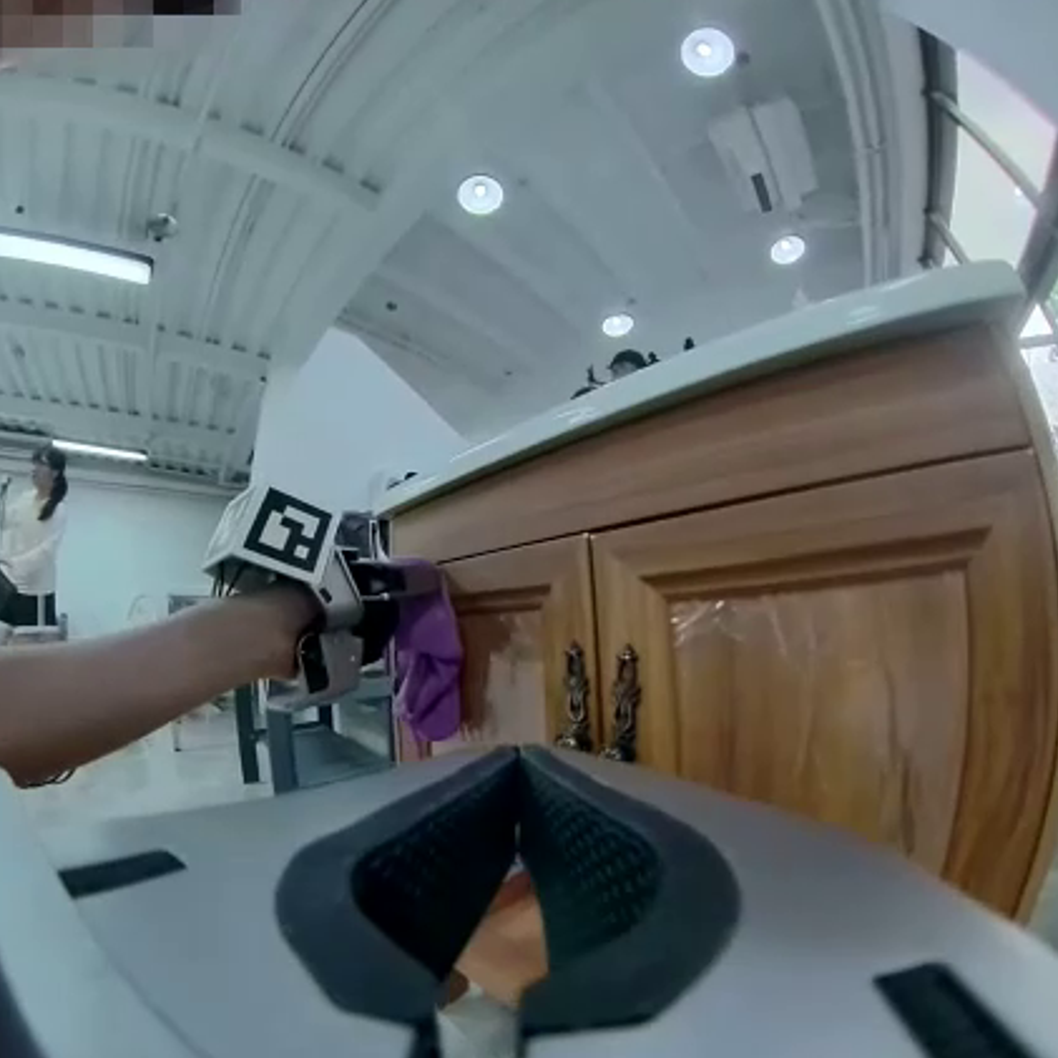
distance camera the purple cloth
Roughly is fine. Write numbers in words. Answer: thirty-four centimetres
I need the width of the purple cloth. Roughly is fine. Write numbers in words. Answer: seven centimetres
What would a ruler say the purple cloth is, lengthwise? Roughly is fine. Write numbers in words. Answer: fourteen centimetres
